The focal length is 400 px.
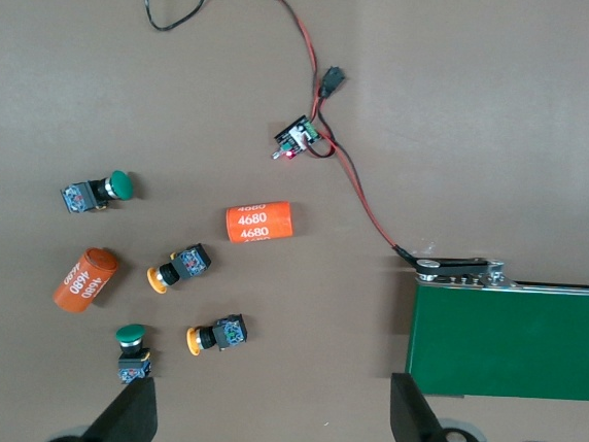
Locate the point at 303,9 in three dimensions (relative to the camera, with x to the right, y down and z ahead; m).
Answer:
(0.011, -0.260, 0.497)

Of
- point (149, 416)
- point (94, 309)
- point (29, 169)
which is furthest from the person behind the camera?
point (94, 309)

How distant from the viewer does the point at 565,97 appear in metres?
0.514

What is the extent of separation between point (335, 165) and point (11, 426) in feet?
2.056

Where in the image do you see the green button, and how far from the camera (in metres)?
(133, 353), 0.558 metres

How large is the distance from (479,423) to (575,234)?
32.0cm

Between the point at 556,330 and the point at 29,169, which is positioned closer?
the point at 556,330

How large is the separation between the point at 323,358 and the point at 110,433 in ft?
1.638

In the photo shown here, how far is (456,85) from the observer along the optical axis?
512 mm

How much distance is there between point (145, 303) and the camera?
1.869 feet

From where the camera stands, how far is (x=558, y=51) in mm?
504

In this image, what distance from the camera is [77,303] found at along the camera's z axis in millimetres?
528

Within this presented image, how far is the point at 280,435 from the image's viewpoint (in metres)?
0.606

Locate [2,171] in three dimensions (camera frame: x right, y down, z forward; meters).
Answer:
(-0.388, -0.066, 0.535)

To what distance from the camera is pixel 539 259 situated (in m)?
0.553

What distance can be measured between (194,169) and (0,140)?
254 mm

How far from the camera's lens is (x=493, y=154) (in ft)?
1.731

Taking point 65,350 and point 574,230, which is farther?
point 65,350
